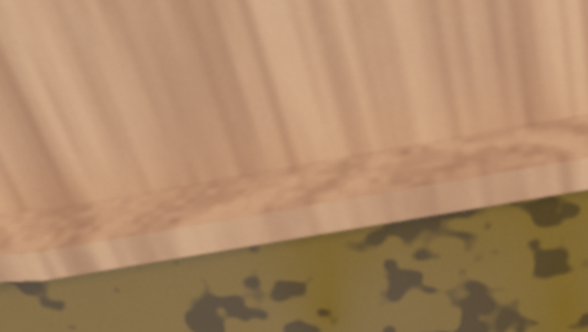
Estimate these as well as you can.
| the spot at [584, 110] camera distance | 97 mm |
| spatial distance the spot at [584, 110] to the spot at [469, 72] | 13 mm |
| the spot at [498, 68] camera depth | 96 mm |
| distance the spot at [287, 46] to the spot at [314, 65] | 3 mm |
| camera-to-spot at [314, 65] distance | 97 mm |
| est. distance the spot at [493, 244] to the spot at [473, 20] | 30 mm |
| depth at the spot at [493, 244] | 111 mm |
